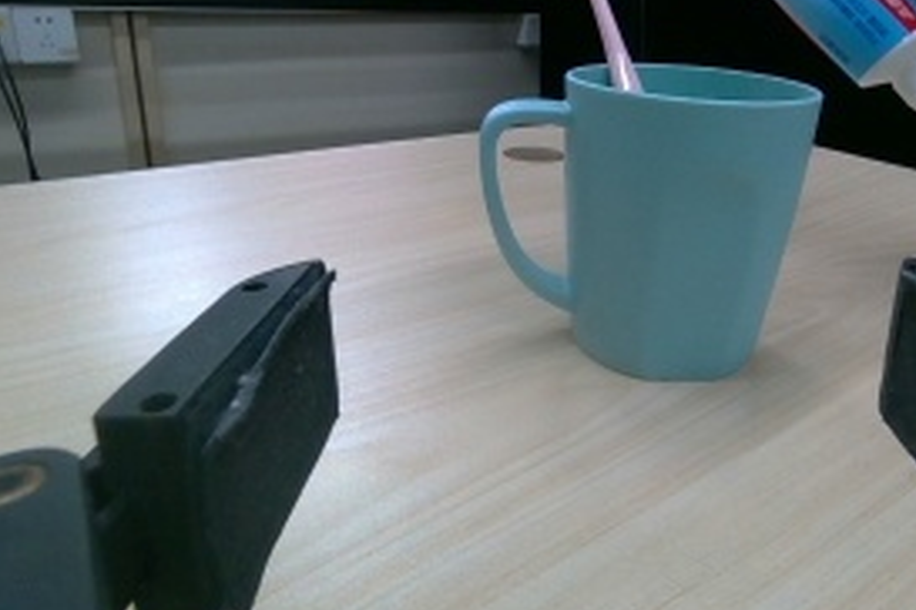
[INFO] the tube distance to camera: 30.8 centimeters.
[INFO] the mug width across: 10.6 centimeters.
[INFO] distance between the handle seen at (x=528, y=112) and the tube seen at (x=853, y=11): 16.0 centimeters.
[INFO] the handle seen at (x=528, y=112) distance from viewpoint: 24.6 centimeters.
